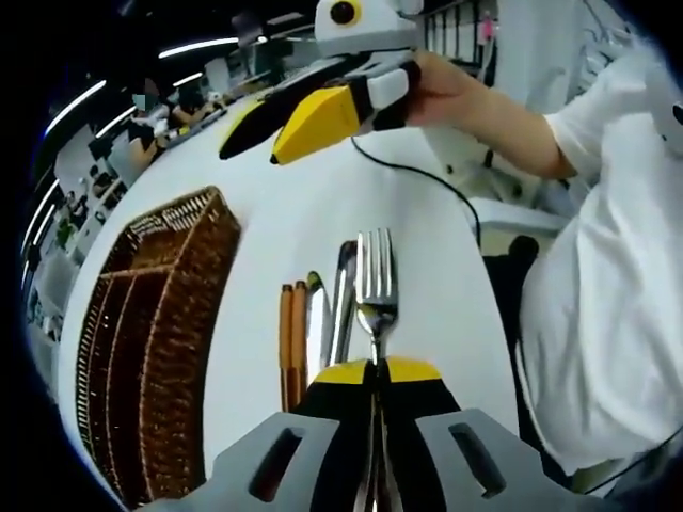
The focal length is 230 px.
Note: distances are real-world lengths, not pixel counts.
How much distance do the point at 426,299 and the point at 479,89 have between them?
0.208 meters

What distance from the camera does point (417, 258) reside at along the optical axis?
6.49 inches

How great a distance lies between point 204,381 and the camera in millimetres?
120

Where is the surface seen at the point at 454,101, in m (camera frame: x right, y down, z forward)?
(0.082, -0.150, 0.159)

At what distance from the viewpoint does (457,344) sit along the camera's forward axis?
0.411ft

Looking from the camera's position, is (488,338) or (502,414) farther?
(488,338)

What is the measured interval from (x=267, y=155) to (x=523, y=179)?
1576mm

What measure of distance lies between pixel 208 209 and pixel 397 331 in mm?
179

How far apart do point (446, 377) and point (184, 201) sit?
0.291 meters

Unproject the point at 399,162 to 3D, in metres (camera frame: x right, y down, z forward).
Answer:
(0.040, -0.118, 0.246)

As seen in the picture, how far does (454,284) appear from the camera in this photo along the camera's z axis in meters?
0.149

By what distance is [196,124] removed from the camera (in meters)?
0.675

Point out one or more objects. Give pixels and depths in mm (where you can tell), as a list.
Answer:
- silver fork (376, 281): 149 mm
- white shirt (608, 276)
- wicker cutlery tray (160, 330)
- metal handle (343, 299): 150 mm
- white table (321, 192): 224 mm
- black cable (430, 175)

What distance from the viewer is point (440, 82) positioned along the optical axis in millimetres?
138

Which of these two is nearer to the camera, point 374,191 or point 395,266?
point 395,266

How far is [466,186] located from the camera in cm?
119.6

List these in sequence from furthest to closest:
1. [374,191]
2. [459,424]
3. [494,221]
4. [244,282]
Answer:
[494,221], [374,191], [244,282], [459,424]

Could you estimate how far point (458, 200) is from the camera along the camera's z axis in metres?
0.200
